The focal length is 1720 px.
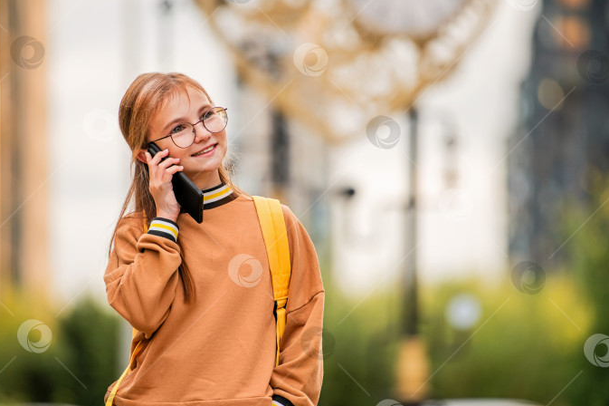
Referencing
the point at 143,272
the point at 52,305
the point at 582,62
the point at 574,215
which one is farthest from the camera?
the point at 52,305

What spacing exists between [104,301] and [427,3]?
36.0ft

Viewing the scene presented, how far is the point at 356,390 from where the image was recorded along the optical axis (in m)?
15.5

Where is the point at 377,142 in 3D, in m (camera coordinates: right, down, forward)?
(0.38, -0.32, 9.01)

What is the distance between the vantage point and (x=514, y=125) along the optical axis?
112ft

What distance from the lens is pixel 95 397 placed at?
1859cm

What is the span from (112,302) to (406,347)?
7108 mm

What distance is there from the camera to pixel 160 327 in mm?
3253

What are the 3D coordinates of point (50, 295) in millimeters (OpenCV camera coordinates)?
(-3165, 1155, 21369)

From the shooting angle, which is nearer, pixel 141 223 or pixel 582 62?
pixel 141 223

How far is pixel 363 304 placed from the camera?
1650 centimetres

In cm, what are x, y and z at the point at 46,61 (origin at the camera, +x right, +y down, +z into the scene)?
(-314, -172, 2090)

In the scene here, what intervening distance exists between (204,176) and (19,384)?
15.0m

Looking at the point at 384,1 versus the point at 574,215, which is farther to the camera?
the point at 574,215

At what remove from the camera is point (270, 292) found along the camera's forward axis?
3.35 m

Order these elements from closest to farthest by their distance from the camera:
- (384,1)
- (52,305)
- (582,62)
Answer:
(384,1)
(582,62)
(52,305)

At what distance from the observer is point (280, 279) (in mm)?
3368

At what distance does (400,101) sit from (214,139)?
286 inches

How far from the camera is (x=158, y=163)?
3294mm

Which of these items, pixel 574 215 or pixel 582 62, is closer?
pixel 582 62

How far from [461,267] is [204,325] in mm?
15284

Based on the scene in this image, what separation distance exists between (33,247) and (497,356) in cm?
1046

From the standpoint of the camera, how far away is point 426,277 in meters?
17.8
